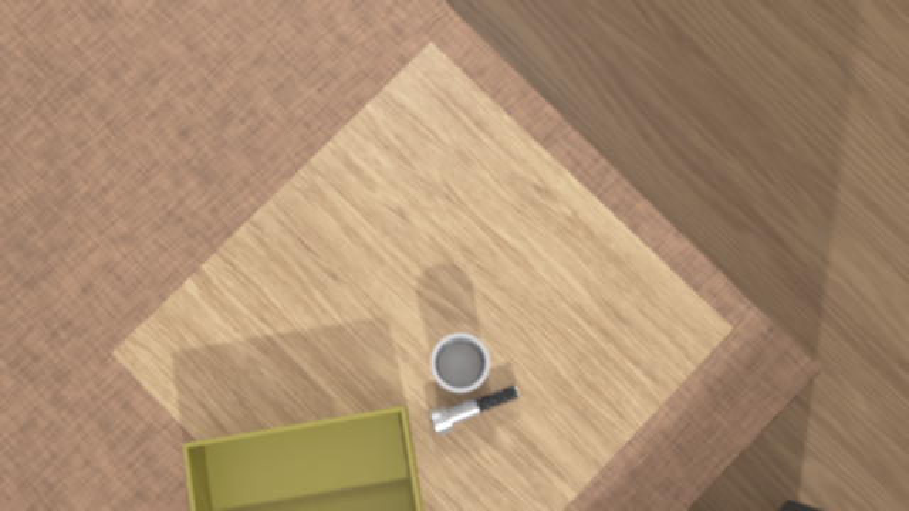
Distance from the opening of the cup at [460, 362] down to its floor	5 cm
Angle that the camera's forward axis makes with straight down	8 degrees
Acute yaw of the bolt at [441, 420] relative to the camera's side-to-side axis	21 degrees
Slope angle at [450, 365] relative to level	0 degrees
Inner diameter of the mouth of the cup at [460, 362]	4 cm
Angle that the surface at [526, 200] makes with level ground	0 degrees
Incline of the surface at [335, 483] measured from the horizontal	0 degrees
